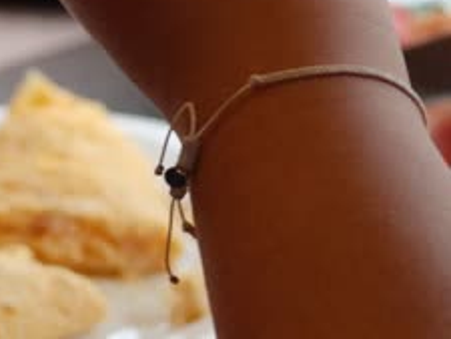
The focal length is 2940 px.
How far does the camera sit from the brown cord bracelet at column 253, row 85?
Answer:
The distance from the camera to the brown cord bracelet at column 253, row 85 is 61.8 centimetres.
